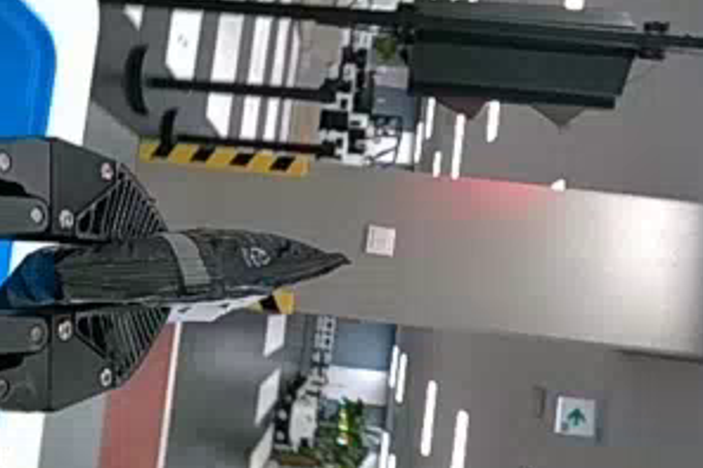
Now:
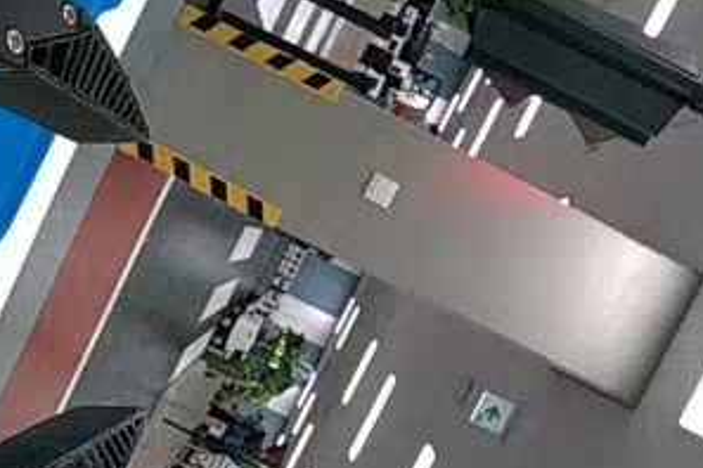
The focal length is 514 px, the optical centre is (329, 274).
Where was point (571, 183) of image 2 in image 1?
[559, 168]
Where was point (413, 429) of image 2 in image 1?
[503, 459]
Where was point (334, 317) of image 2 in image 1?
[385, 372]
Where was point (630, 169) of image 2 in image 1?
[611, 136]
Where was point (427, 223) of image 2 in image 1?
[436, 255]
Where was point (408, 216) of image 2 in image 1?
[416, 255]
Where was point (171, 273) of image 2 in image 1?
[213, 385]
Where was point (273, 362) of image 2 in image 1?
[341, 438]
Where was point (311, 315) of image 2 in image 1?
[361, 377]
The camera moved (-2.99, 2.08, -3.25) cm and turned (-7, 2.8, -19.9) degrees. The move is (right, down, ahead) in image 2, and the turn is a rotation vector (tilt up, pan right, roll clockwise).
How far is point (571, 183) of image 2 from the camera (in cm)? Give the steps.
In image 1: (559, 168)
Lens distortion: small
Corrected for the turn = (559, 168) rotated by (7, -2.8, 19.9) degrees = (568, 187)
Disparity in y = 187 − 183 = 4 px, too small to triangulate
Depth ≈ 435.0 cm
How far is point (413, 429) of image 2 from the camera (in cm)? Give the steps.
In image 1: (503, 459)
Lens distortion: small
Corrected for the turn = (503, 459) rotated by (7, -2.8, 19.9) degrees = (411, 431)
Disparity in x = 411 − 413 = -2 px, too small to triangulate
Depth ≈ 515.6 cm
